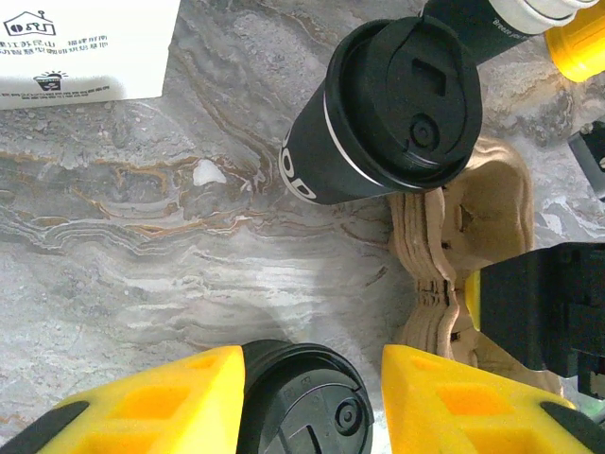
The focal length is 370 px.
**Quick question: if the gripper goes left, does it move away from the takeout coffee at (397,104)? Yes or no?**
Yes

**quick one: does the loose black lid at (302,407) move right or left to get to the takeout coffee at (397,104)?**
Right

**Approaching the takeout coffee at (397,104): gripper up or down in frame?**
Up

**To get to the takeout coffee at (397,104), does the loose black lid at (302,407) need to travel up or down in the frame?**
Up

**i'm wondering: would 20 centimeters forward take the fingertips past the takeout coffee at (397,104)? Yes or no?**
Yes

